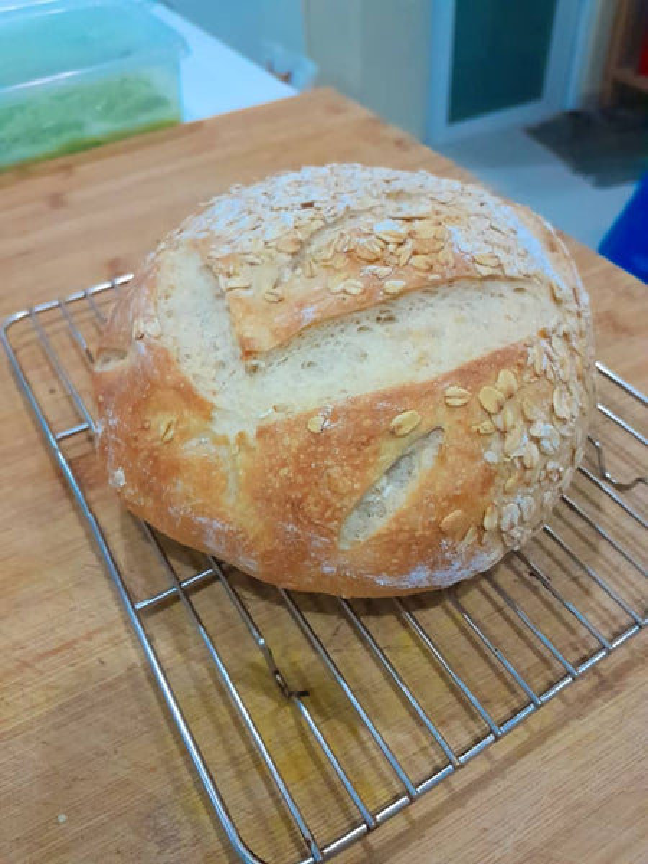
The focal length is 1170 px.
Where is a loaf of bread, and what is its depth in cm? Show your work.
Position in the image: (349, 382)
Endpoints: (98, 403), (591, 356)
Span in the image = √((591 − 98)² + (403 − 356)²) = 495 px
Real span ≈ 22.0 cm
Distance from the camera = focal length × real span / span in the image = 1170 × 22.0 / 495 = 52.0 cm
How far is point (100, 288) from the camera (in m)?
0.65
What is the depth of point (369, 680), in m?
0.53
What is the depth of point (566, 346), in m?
0.54
